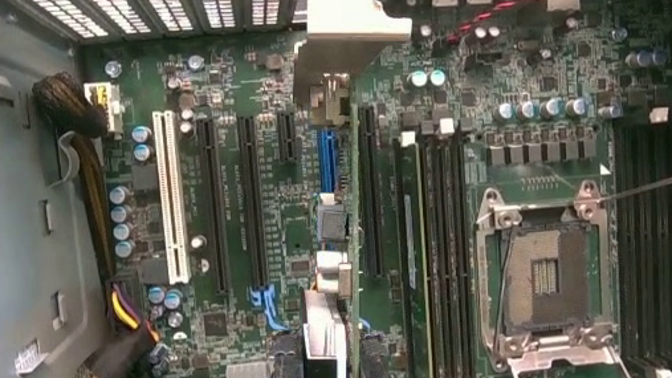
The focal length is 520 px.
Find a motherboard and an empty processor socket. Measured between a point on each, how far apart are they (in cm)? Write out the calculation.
Motherboard: at (233, 100), depth ≈ 27.0 cm
Empty processor socket: at (545, 272), depth ≈ 28.7 cm
Gap in the image plane ≈ 19.3 cm
Depth gap = 28.7 - 27.0 = 1.7 cm
Total distance = √(gap in the image plane² + depth gap²) = √(19.3² + 1.7²) = 19.4 cm
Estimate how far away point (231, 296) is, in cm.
27.7
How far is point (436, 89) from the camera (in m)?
0.278
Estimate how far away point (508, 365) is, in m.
0.284
